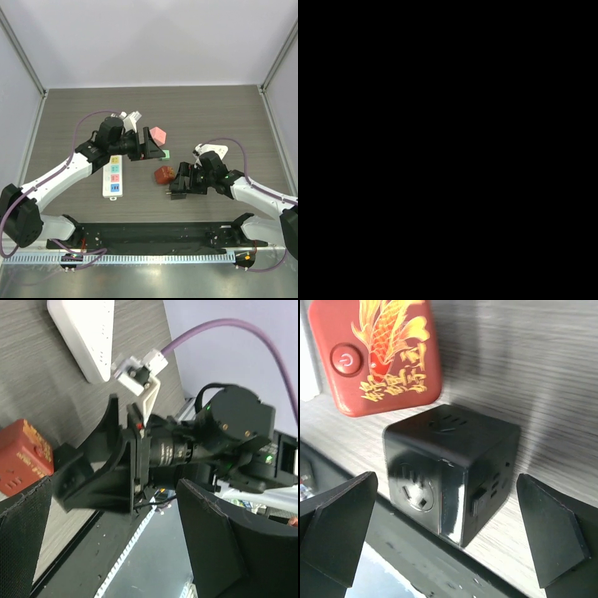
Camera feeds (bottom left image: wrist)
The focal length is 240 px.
What's the distance between the gripper's fingertips and the red cube near (12, 458)? A rough figure will do.
Answer:
5 in
